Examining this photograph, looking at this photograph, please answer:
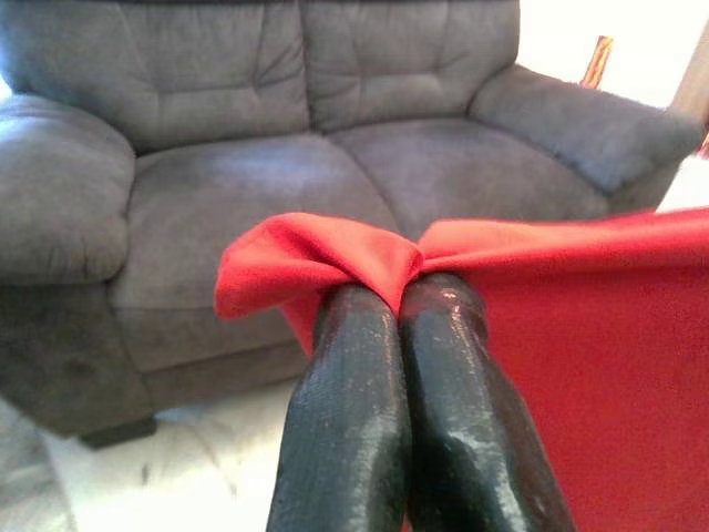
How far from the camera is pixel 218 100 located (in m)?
1.046

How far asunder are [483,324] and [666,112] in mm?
1169

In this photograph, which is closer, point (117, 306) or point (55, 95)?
point (117, 306)

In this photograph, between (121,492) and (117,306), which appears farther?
(121,492)

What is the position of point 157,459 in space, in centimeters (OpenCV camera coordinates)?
(-39.8, 39.0, 89.3)

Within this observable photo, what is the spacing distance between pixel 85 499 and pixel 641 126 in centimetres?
133.3

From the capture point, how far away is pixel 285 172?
35.19 inches

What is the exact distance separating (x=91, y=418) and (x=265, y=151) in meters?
0.622

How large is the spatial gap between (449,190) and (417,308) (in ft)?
2.825

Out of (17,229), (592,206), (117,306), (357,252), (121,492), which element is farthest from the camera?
(592,206)

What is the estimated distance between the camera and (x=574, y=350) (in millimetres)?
107

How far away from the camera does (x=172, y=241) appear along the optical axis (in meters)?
0.735

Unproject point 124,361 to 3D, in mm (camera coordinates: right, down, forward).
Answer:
(-390, 164, 751)

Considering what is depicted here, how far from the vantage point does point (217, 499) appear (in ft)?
2.742

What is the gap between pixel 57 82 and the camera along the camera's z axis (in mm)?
933

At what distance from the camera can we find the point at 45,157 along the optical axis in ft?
2.273

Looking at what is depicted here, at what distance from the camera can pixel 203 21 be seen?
100.8 centimetres

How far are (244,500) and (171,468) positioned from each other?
16.6 cm

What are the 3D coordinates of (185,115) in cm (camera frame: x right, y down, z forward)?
(-39.2, -33.7, 102.4)

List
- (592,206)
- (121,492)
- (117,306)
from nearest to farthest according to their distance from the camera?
(117,306)
(121,492)
(592,206)

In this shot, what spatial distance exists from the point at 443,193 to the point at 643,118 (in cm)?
49.0

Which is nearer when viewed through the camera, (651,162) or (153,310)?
(153,310)

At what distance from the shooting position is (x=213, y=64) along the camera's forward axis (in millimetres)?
1028
